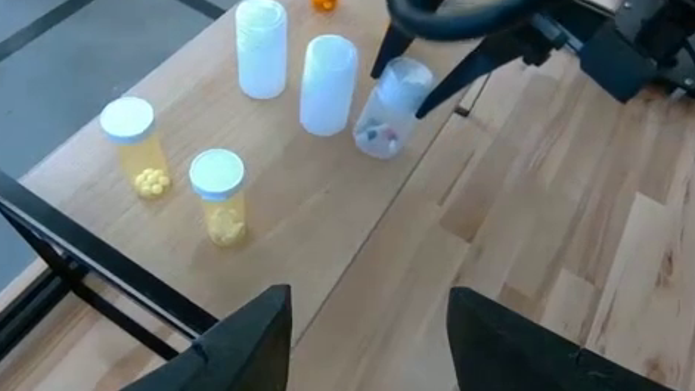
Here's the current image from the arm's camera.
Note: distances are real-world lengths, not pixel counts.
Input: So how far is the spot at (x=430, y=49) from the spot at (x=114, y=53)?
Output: Roughly 64.0 inches
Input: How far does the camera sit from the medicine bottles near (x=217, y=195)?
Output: Roughly 9.0 inches
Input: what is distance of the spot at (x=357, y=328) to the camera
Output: Roughly 16.2 inches
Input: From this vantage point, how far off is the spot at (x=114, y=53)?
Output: Roughly 66.9 inches
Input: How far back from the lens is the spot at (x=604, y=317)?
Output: Roughly 17.7 inches
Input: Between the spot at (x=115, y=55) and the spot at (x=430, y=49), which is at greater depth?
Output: The spot at (x=115, y=55)
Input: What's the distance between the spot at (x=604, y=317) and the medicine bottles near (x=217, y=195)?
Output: Roughly 15.5 inches
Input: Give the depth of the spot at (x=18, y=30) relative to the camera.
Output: Roughly 67.3 inches
